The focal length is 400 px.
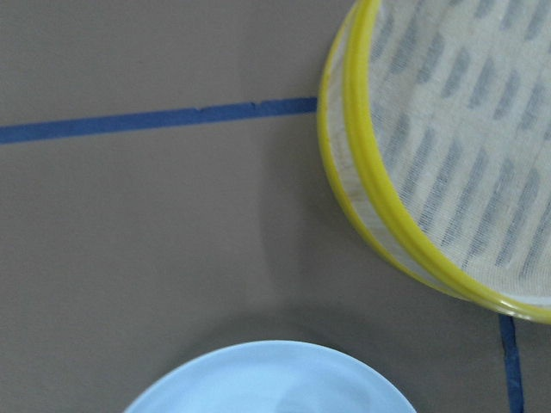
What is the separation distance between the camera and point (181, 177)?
0.24m

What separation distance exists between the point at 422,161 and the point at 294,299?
0.364 ft

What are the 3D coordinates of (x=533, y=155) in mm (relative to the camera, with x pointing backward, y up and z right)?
(-234, 31, 152)

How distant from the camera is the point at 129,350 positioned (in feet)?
0.77

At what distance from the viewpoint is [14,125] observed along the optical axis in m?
0.23

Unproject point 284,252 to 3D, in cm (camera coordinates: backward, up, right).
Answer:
(-24.4, -2.7, 0.6)

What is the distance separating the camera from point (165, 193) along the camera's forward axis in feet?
0.79

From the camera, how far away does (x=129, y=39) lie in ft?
0.79

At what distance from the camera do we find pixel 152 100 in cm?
24.2

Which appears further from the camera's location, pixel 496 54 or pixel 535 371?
pixel 535 371

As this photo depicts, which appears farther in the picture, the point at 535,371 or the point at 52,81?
the point at 535,371

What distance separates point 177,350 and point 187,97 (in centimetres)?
15.2

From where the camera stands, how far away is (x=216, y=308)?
239 mm

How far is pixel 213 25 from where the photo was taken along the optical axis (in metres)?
0.24

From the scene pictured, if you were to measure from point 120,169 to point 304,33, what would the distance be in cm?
14.0

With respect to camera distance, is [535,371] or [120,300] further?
[535,371]

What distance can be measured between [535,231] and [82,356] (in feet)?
0.90

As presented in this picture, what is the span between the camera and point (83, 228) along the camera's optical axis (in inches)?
9.24

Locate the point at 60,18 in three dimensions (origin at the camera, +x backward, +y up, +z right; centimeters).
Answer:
(-23.9, 11.4, -12.9)

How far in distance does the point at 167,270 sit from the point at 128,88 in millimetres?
112

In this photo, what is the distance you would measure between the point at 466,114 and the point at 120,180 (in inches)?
8.11
